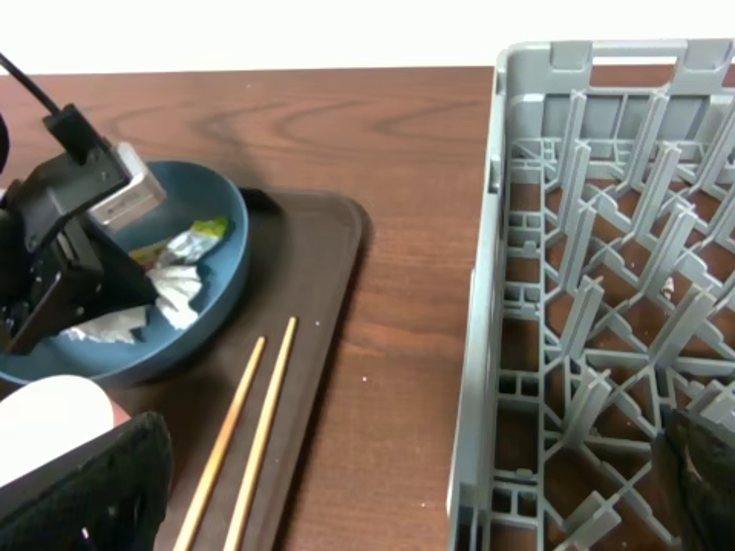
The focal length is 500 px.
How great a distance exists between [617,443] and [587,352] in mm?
57

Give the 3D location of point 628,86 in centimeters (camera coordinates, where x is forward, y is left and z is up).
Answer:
(37.5, -20.6, 14.9)

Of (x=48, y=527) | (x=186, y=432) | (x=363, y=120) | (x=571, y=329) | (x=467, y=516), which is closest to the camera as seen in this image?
(x=48, y=527)

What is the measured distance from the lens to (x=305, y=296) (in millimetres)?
381

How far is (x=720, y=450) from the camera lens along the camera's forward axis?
0.236 feet

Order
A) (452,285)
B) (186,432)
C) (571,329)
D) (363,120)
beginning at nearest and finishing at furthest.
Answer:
1. (571,329)
2. (186,432)
3. (452,285)
4. (363,120)

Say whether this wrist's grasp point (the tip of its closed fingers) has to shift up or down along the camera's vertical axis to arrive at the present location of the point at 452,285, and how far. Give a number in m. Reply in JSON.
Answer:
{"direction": "up", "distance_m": 0.027}

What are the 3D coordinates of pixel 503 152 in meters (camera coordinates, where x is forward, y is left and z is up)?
(0.319, -0.089, 0.081)

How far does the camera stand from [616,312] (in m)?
0.303

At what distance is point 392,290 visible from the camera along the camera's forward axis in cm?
37.2

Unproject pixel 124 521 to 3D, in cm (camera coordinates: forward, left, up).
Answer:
(8.6, 4.0, -4.1)

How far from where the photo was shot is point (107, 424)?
0.819ft

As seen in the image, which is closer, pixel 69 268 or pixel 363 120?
pixel 69 268

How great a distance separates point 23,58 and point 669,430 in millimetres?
792

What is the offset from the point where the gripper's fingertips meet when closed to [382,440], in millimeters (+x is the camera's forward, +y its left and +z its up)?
(214, -2, -68)

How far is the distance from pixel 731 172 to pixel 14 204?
0.499m

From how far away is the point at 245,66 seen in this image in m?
0.582

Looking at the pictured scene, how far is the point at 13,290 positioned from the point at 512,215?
1.068 feet

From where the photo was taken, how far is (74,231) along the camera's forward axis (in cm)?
30.7

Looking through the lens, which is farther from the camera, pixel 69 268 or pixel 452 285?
pixel 452 285

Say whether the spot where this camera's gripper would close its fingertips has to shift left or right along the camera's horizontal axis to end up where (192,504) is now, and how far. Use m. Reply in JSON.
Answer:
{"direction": "left", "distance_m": 0.110}

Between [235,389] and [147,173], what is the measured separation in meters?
0.150

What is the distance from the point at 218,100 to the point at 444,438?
44.0 centimetres

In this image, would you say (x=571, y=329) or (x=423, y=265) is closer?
(x=571, y=329)

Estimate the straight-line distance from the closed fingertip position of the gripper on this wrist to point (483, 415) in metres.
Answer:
0.125

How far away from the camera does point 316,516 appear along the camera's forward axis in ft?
0.947

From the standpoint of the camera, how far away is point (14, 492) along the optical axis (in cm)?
7.1
